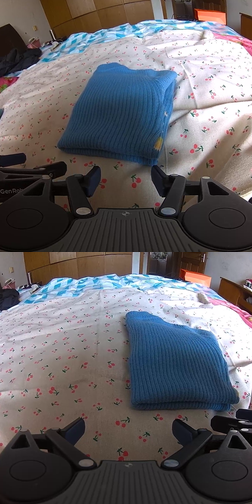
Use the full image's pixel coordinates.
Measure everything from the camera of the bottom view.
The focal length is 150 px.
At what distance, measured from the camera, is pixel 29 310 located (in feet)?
1.548

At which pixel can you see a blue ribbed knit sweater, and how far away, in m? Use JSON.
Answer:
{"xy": [177, 364], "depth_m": 0.209}

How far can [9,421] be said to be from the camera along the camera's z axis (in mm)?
154

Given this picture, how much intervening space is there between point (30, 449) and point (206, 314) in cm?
55.6

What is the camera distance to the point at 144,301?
0.450 meters

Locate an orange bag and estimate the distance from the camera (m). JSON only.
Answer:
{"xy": [195, 277], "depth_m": 0.899}

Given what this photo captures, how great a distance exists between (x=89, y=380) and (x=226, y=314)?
570 mm

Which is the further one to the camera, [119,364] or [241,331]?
[241,331]

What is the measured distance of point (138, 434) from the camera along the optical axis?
0.164 m

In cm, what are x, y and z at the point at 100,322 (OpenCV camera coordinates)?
(-6.5, -14.2, 34.6)

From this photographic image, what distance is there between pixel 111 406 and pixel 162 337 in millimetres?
148

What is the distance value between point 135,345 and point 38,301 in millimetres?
667

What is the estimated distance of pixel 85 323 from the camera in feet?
1.133

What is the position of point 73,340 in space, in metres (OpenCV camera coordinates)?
(-0.114, -0.083, 0.295)

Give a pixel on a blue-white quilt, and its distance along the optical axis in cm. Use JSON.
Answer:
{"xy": [92, 285], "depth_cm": 68.2}

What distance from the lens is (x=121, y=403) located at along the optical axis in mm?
194

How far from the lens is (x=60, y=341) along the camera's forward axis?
299mm

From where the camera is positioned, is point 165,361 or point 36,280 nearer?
point 165,361

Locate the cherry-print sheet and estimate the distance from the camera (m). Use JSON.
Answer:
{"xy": [59, 368], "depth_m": 0.237}

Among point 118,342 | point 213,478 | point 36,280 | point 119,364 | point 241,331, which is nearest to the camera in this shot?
point 213,478

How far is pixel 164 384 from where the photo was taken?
0.622 ft
